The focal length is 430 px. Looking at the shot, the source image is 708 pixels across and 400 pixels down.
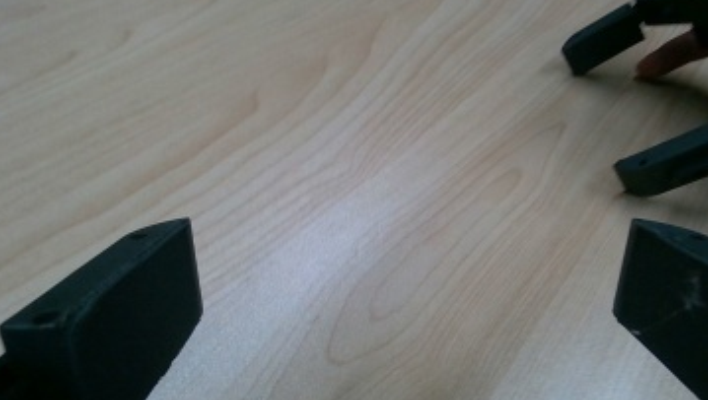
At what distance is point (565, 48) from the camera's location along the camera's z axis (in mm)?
248

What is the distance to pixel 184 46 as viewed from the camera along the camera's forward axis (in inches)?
9.90

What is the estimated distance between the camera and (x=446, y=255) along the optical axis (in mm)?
172

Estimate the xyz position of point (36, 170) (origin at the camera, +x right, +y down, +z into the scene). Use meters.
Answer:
(-0.137, -0.013, 0.187)

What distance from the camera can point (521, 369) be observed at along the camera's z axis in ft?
0.473

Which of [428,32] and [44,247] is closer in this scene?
[44,247]

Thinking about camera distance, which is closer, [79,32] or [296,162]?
[296,162]

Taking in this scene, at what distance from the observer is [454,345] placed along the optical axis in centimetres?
14.8

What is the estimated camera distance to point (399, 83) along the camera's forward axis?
0.242 metres

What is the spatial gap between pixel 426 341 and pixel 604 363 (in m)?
0.063

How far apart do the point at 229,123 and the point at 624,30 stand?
0.721 ft

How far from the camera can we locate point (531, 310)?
158mm

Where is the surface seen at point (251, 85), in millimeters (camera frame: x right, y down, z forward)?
(-55, -61, 232)

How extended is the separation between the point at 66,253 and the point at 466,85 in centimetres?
20.9

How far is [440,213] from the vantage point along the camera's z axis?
0.607 ft

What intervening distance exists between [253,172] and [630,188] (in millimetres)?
171

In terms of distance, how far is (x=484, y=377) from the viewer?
0.465 feet

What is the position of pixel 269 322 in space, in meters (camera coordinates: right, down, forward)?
(-0.030, 0.043, 0.150)

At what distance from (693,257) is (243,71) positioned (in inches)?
8.74

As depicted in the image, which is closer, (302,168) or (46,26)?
(302,168)

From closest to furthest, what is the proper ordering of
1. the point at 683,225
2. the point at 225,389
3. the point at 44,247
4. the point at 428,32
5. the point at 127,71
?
1. the point at 225,389
2. the point at 44,247
3. the point at 683,225
4. the point at 127,71
5. the point at 428,32

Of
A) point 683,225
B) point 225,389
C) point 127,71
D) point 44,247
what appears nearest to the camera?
point 225,389

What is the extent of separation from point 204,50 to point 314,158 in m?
0.107
